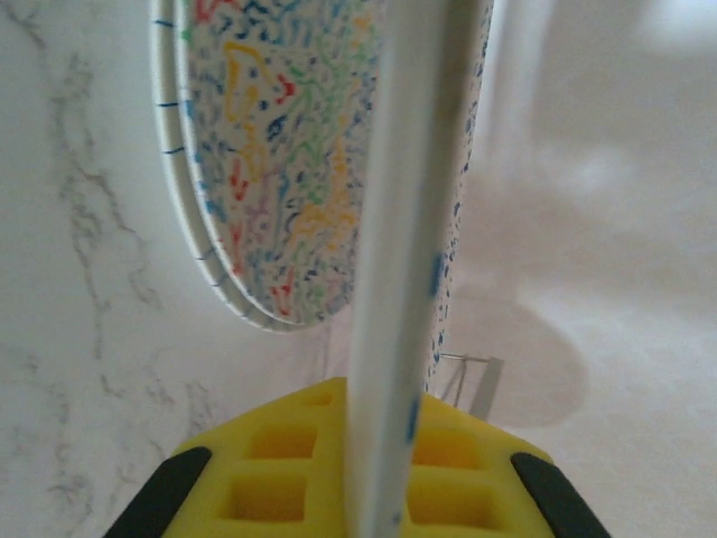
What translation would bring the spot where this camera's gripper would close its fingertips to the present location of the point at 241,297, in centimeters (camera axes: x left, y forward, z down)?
(4.5, 7.1, -1.8)

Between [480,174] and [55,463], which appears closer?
[55,463]

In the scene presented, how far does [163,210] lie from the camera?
5.56 inches

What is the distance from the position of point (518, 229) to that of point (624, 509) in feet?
1.614

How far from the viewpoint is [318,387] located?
0.284ft

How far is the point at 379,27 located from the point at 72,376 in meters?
0.199

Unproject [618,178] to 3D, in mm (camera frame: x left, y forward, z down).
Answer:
(-223, 371, -75)

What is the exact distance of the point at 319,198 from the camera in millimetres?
205

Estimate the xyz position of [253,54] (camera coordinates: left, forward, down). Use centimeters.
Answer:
(3.3, 13.9, -6.8)

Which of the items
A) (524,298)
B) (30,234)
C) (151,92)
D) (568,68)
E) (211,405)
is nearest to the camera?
(30,234)

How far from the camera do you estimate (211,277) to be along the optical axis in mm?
148

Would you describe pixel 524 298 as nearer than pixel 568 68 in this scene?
No

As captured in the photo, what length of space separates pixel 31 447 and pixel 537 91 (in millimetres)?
391

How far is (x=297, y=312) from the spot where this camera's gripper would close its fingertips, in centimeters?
11.5

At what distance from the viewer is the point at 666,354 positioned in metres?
0.450

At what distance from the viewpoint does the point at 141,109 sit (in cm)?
12.5

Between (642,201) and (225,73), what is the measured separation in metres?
0.373

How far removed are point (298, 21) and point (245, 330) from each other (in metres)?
0.130

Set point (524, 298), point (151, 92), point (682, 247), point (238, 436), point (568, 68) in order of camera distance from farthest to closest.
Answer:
point (524, 298), point (682, 247), point (568, 68), point (151, 92), point (238, 436)

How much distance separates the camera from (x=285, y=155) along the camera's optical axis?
17.0cm

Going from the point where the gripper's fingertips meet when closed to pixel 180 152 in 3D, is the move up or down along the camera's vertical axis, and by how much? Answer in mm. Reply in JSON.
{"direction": "up", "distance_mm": 61}

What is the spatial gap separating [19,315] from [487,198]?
0.402 m

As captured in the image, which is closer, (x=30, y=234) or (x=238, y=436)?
(x=238, y=436)

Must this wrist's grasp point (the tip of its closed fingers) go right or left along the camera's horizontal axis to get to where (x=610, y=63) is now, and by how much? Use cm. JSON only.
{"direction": "right", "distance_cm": 18.9}

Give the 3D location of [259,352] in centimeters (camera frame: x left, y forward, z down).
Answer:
(4.9, 22.0, 4.3)

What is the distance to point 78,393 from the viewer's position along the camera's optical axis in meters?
0.130

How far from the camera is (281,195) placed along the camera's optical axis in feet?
0.578
